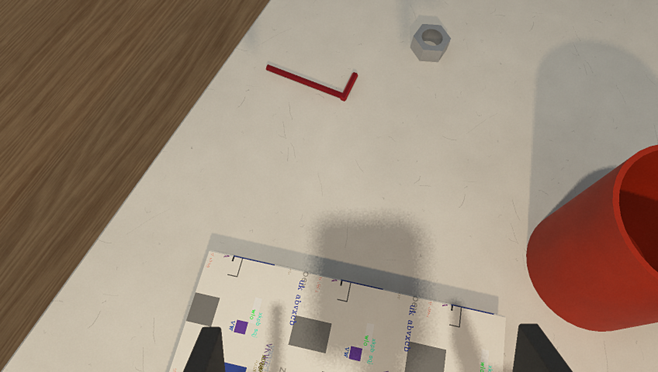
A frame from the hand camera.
[request] Guess how far the hex key at pixel (316, 85) is from the lens.
[reply] It's about 35.2 cm away.
[request] Guess how far the nut at pixel (433, 36) is from the lens.
[reply] It's about 37.3 cm away.
[request] Guess how far the spot at (156, 21) is from the lens.
[reply] It's about 144.7 cm away.
[request] Guess how far the mug at pixel (600, 251) is from the lens.
[reply] It's about 23.2 cm away.
[request] Guess how far the spot at (133, 118) is from the lens.
[reply] It's about 130.7 cm away.
